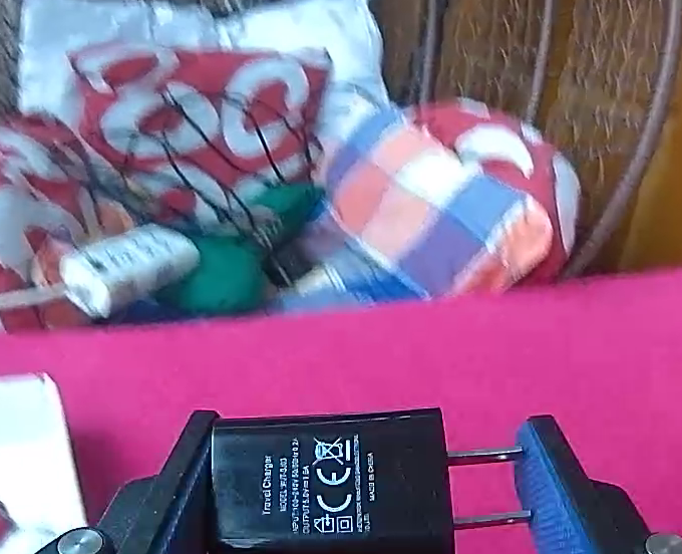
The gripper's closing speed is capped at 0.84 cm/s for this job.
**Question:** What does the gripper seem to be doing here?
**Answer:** Gripping a black charger

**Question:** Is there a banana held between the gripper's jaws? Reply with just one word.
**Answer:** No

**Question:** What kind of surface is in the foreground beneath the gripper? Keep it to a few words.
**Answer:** A bright pink surface

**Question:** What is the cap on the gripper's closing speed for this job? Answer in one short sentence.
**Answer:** The closing speed is capped at 0.84 cm/s.

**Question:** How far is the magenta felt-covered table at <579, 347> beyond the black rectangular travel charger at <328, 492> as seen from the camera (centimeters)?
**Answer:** 41.3

